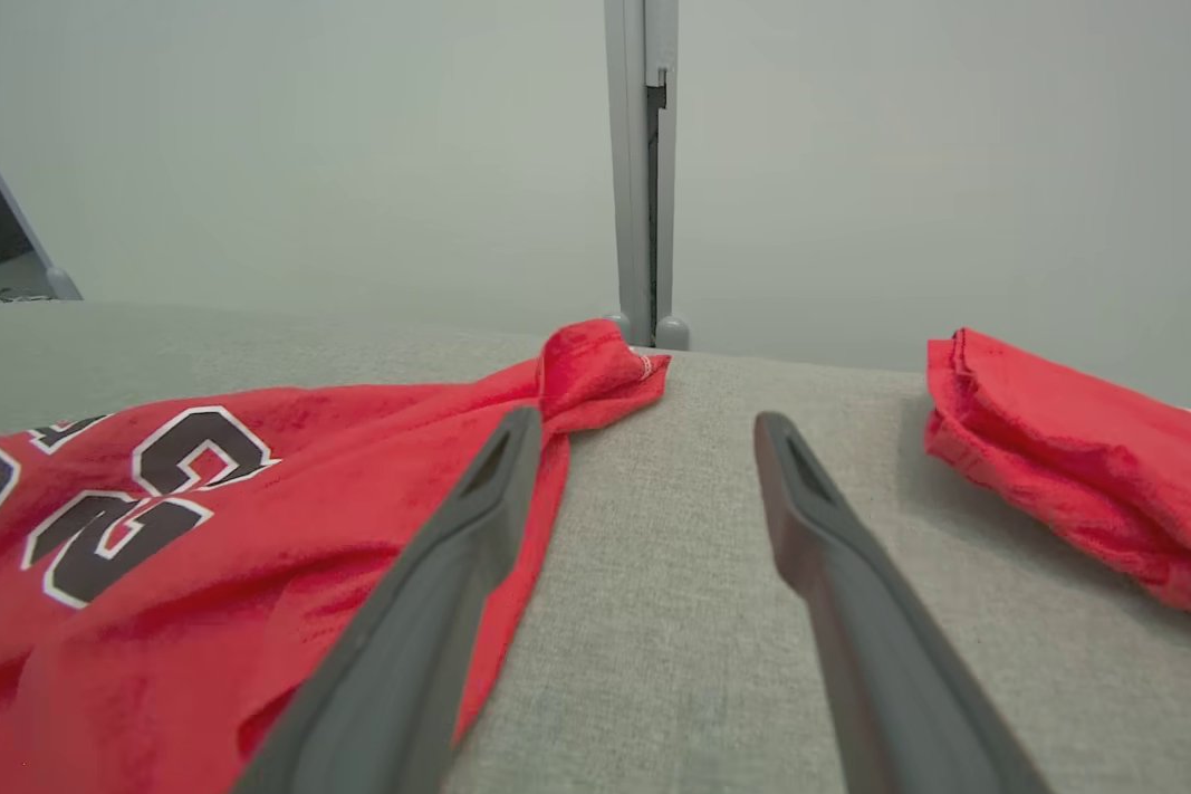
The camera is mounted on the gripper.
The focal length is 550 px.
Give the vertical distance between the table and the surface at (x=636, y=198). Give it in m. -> 0.021 meters
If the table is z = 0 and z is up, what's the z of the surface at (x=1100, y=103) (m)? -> 0.132 meters
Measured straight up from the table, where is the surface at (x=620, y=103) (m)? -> 0.111 meters
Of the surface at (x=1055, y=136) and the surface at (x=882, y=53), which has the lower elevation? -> the surface at (x=1055, y=136)
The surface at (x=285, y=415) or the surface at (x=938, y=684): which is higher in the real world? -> the surface at (x=938, y=684)
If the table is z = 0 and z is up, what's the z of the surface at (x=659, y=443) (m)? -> 0.000 meters
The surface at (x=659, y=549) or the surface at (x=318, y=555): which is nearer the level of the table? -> the surface at (x=659, y=549)
